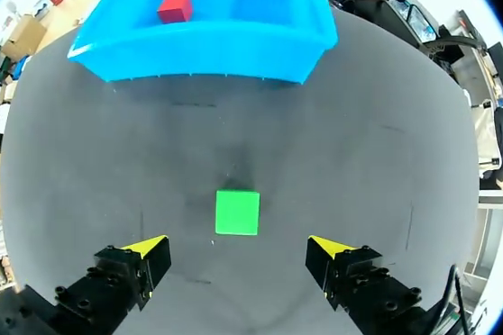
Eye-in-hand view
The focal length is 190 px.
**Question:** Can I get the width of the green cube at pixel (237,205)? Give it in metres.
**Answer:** 0.029 m.

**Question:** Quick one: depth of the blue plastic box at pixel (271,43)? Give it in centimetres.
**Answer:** 10.9 cm.

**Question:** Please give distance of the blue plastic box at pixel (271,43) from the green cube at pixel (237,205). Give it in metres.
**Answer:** 0.114 m.

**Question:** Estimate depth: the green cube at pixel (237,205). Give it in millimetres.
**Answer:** 125 mm.

